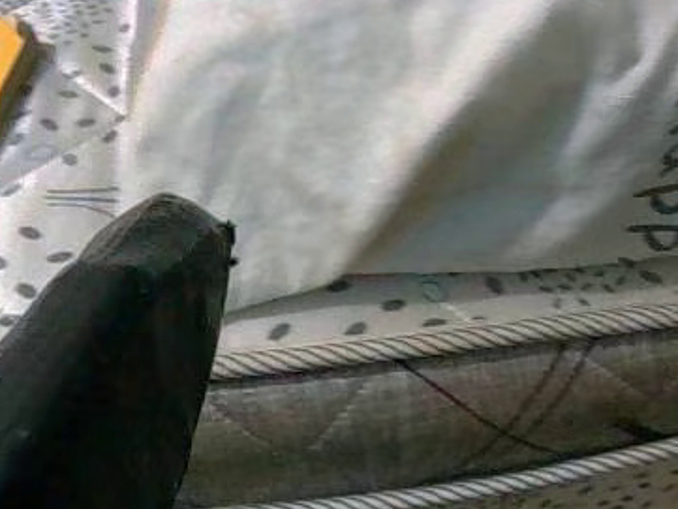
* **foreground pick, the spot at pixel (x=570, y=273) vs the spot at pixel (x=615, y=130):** spot at pixel (x=615, y=130)
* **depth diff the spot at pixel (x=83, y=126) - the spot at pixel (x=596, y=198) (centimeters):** 9
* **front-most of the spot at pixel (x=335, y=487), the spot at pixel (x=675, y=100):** spot at pixel (x=675, y=100)
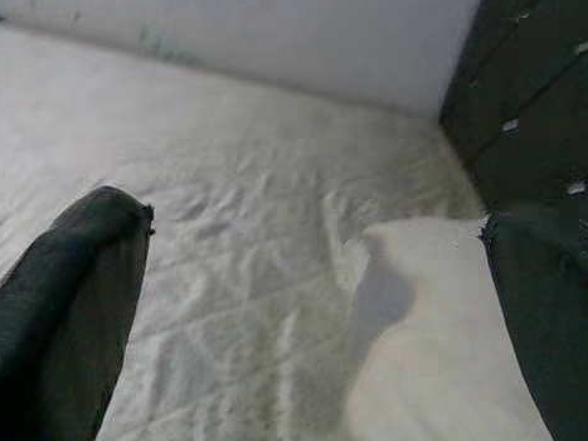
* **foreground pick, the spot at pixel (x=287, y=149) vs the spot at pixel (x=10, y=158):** spot at pixel (x=10, y=158)
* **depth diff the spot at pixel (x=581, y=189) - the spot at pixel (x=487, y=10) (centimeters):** -44
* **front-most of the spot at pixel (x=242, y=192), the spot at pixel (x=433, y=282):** spot at pixel (x=433, y=282)
